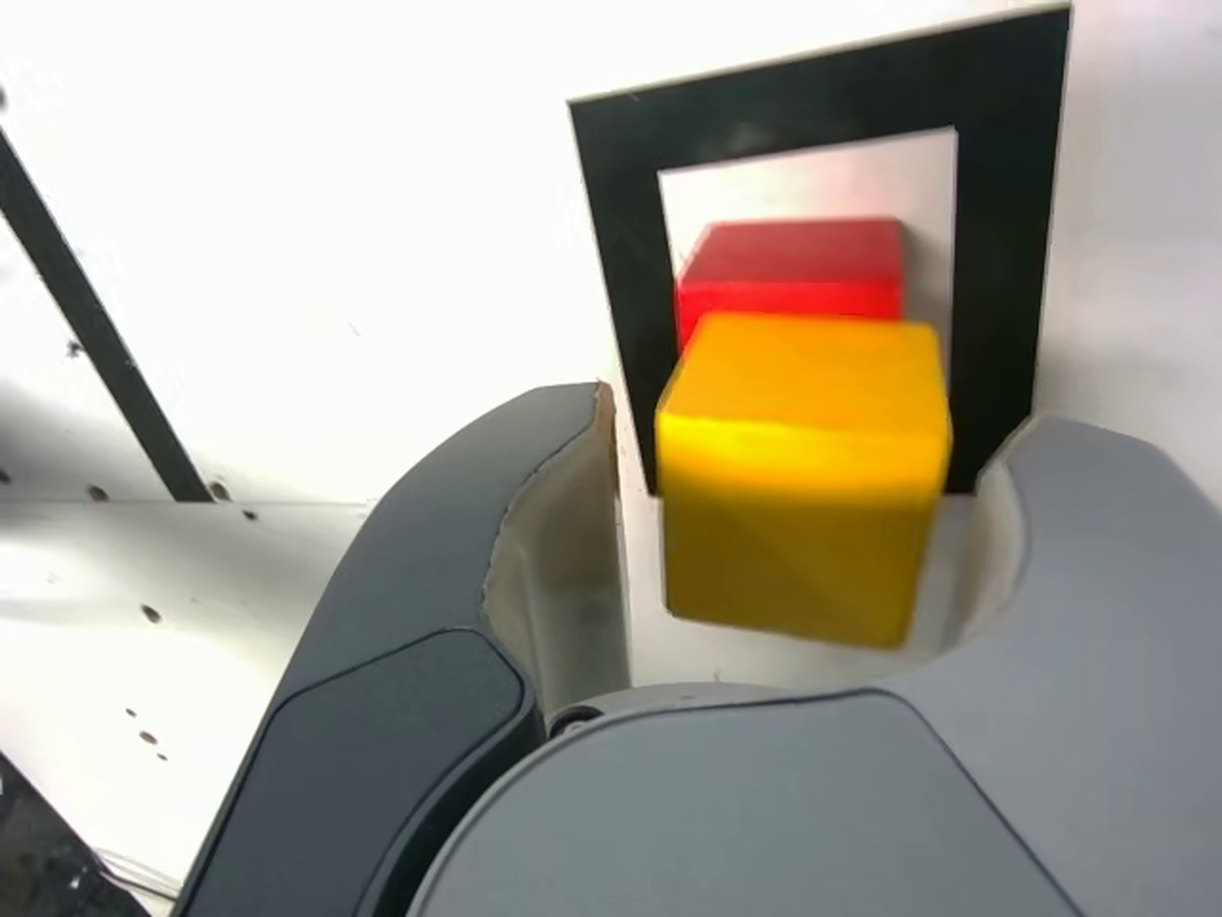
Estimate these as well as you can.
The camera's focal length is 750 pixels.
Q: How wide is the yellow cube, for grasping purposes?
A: Around 1.5 inches.
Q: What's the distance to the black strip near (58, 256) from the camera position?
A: Around 9.2 inches.
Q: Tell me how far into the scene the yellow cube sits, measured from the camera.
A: Around 4.0 inches.
